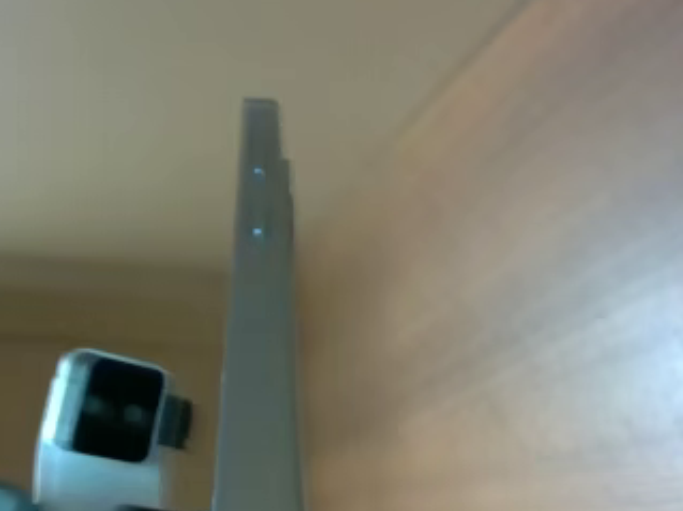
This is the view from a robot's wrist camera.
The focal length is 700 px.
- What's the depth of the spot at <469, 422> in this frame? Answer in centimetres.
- 56.6cm
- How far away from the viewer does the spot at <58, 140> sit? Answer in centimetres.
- 63.8cm
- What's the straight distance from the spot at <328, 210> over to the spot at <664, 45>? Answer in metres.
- 0.453m
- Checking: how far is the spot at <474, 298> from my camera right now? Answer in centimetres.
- 57.9cm
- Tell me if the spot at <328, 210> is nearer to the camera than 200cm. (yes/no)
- yes
